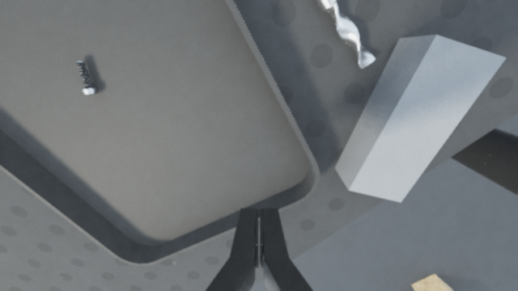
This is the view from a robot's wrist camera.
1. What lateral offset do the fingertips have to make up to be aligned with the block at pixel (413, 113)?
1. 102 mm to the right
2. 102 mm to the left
1.
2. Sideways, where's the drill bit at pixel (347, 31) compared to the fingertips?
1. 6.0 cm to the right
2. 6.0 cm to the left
1.
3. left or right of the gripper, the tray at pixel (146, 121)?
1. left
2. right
1.
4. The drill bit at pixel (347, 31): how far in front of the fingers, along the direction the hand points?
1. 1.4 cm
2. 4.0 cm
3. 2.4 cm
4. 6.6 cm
4.
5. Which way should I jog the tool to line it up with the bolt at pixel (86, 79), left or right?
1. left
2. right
1.
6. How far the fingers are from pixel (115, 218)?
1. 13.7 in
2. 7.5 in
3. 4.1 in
2.
